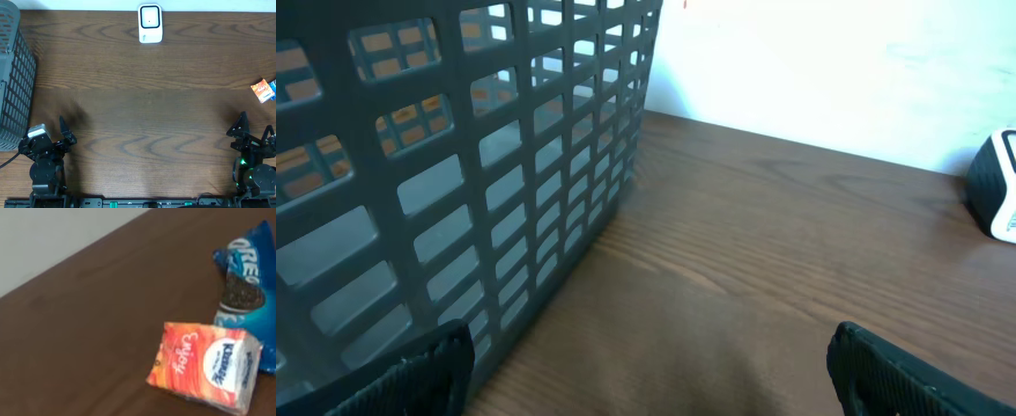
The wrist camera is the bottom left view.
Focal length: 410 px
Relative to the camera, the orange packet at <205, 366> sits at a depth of 0.30m.
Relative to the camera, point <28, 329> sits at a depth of 0.50m.
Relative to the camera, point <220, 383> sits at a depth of 0.30m.
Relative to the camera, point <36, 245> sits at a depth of 0.60m.
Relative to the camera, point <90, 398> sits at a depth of 0.37m.
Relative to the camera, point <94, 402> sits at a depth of 0.36m.
